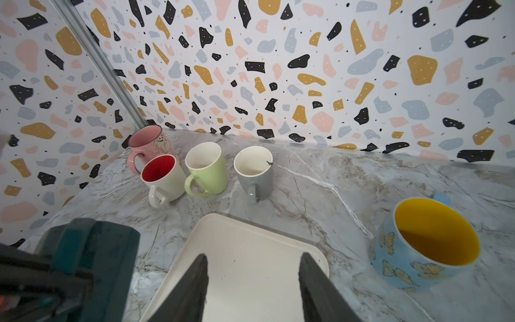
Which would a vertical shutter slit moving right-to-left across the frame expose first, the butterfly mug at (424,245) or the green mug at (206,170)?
The butterfly mug

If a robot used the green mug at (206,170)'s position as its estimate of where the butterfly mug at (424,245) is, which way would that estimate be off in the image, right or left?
Left

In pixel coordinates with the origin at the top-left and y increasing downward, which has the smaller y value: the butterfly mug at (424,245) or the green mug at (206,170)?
The green mug

